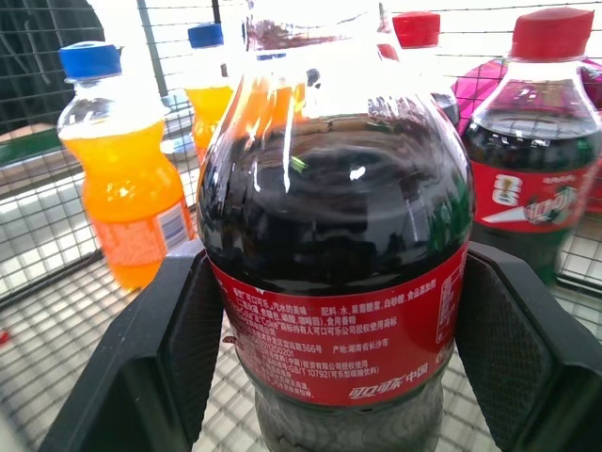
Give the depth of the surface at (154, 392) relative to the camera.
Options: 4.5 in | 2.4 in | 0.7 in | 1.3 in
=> 2.4 in
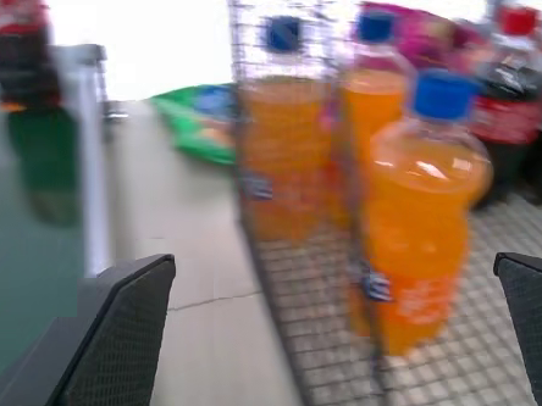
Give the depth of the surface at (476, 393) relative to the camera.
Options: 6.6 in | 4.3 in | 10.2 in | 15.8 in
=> 10.2 in
